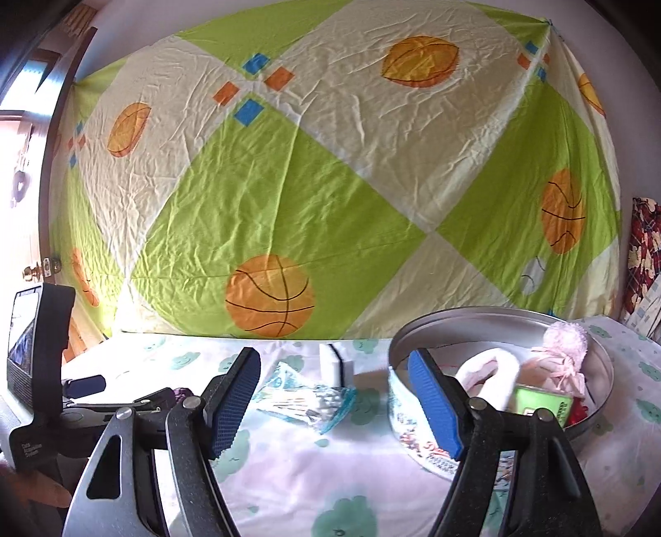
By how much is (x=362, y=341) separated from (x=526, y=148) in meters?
0.451

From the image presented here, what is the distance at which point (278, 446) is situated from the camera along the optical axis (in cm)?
20.2

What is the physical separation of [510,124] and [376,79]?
0.228m

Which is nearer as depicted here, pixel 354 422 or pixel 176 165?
pixel 354 422

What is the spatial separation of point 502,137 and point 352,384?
42.3cm

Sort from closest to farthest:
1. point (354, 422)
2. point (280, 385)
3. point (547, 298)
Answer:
point (354, 422), point (280, 385), point (547, 298)

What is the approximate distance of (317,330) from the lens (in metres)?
0.419

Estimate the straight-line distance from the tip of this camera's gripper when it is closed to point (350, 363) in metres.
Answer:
0.141

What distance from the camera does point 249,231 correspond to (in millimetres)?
350

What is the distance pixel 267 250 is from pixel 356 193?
0.149 meters

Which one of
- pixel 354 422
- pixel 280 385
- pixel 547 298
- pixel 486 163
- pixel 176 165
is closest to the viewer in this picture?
pixel 354 422

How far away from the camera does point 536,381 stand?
0.179 m

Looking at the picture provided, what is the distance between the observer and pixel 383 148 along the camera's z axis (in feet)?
1.014

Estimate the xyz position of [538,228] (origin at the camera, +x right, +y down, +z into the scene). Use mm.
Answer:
(364, -99, 332)

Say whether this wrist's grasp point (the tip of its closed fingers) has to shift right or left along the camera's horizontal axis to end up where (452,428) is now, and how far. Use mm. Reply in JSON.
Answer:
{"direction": "right", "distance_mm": 37}

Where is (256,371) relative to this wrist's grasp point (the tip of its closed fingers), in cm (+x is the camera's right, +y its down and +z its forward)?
(-3.7, 0.4, -2.1)

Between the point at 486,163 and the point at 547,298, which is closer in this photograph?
the point at 486,163

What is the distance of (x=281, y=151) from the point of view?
318 millimetres

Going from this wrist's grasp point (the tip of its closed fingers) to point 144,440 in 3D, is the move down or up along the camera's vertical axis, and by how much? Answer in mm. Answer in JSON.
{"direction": "down", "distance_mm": 17}

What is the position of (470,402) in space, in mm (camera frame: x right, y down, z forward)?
(47, 40, 71)

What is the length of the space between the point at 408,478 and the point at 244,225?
0.364m

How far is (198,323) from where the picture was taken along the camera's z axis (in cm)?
41.8

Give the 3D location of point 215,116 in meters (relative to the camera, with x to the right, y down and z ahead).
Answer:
(-0.187, -0.268, 0.308)

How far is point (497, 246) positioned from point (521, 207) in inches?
3.47

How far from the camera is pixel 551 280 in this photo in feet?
1.139

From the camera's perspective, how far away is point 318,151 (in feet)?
1.038

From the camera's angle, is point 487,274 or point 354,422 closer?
point 354,422
